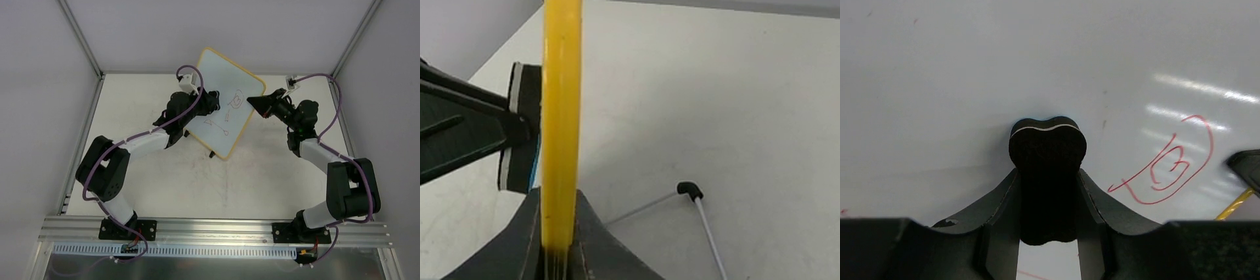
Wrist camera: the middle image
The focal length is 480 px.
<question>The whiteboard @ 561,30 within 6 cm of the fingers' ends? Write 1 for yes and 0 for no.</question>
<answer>0</answer>
